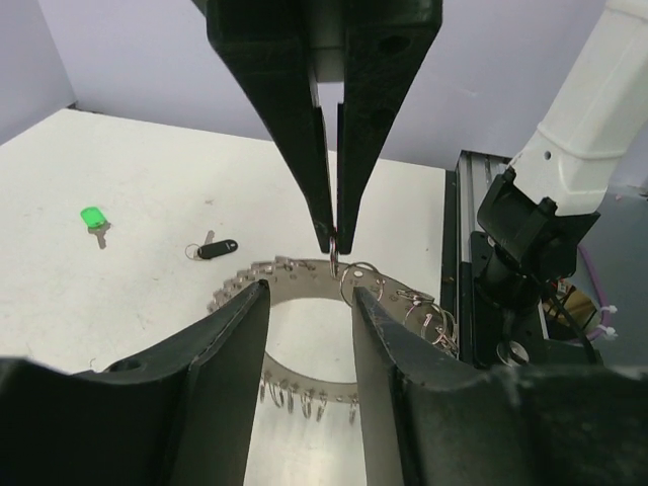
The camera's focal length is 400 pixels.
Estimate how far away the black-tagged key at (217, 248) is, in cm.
46.8
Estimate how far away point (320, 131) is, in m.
0.133
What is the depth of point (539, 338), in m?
0.399
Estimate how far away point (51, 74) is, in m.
0.705
